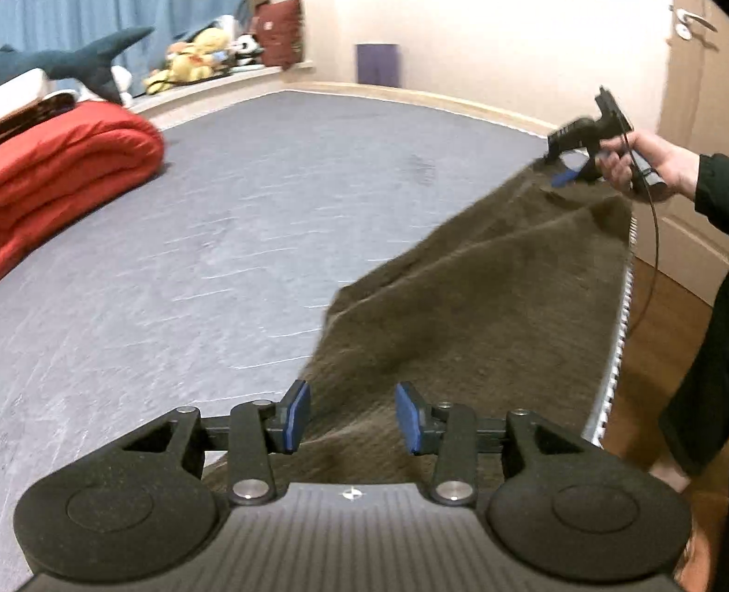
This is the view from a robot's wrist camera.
> Compute the depth of the spot at (623,417) in camera coordinates. I need it in centimetres. A rough figure will do. Reply in plain English.
The z-distance from the camera to the spot at (623,417) is 74 centimetres.
> Checking: how far is the spot at (351,281) from my camera right now in centimetres? A rough figure will do. Reply in plain English.
The depth of the spot at (351,281) is 41 centimetres.
> Work out which of the spot at (318,252) and the spot at (565,156) is closer to the camera. Reply in plain English.
Of the spot at (565,156) and the spot at (318,252), the one nearer the lens is the spot at (318,252).
> distance from the spot at (565,156) to the spot at (623,417) in centimetres? A rough figure will do. Reply in plain English.
The spot at (565,156) and the spot at (623,417) are 75 centimetres apart.
> Length of the straight line joining the spot at (351,281) and the spot at (137,369) in centimetres? A rough figure will do. Reply in plain English.
A string stretched from the spot at (351,281) to the spot at (137,369) would measure 27 centimetres.
